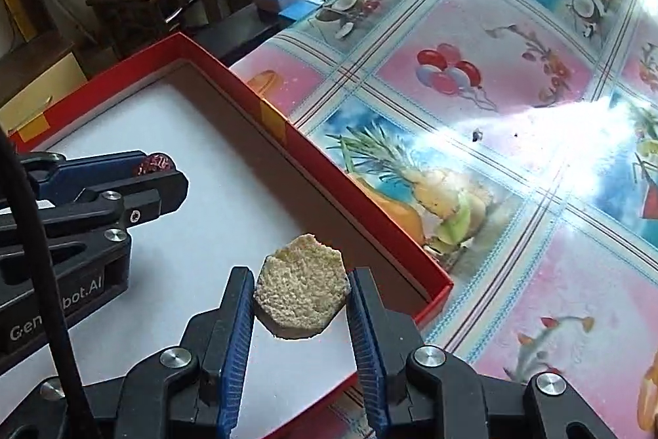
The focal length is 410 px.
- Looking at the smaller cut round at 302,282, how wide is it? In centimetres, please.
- 2.6 cm
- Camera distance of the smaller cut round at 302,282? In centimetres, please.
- 11.5 cm
